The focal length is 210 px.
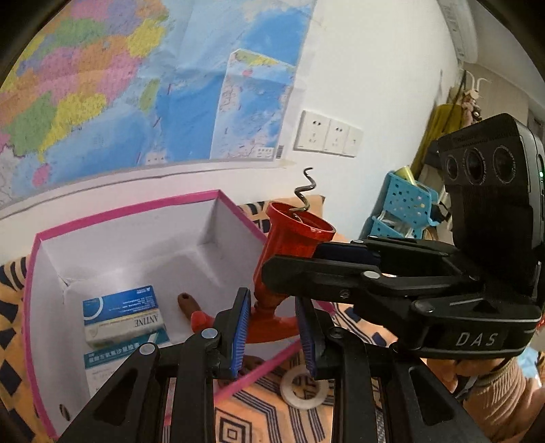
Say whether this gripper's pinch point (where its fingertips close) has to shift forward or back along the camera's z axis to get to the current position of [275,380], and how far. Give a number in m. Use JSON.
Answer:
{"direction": "forward", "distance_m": 0.083}

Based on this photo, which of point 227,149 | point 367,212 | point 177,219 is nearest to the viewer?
point 177,219

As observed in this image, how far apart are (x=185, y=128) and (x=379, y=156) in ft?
2.12

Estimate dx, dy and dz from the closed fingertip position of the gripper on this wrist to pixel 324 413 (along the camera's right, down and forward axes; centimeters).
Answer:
(6.1, 17.2, 5.2)

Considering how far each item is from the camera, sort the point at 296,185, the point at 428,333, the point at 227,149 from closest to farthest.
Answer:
the point at 428,333 < the point at 227,149 < the point at 296,185

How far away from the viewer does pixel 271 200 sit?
0.45m

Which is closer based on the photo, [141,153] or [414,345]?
[414,345]

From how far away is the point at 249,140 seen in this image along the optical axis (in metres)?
0.33

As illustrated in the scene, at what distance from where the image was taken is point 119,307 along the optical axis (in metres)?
0.20

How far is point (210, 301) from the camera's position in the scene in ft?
0.91

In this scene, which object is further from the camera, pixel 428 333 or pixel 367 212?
pixel 367 212

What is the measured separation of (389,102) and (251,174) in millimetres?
533

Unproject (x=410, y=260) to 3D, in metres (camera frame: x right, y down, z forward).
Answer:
(0.087, 0.013, 0.112)

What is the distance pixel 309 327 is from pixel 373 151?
2.239 ft

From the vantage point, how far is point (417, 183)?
796 mm

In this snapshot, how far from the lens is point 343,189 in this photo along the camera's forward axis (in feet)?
2.00

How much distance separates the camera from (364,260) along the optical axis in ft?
0.37

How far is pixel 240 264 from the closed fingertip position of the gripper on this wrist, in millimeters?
185

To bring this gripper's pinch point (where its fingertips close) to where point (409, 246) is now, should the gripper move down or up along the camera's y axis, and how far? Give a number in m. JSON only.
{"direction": "up", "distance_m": 0.031}

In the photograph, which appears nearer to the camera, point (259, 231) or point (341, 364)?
point (341, 364)

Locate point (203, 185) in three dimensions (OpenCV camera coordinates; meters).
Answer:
(-0.117, -0.091, 0.330)

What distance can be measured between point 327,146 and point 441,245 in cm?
39.3

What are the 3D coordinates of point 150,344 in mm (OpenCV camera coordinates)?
(-48, 41, 65)

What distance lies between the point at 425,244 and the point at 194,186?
0.32 m

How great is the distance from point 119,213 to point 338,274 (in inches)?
10.55

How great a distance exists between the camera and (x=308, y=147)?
412mm

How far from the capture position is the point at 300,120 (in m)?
0.36
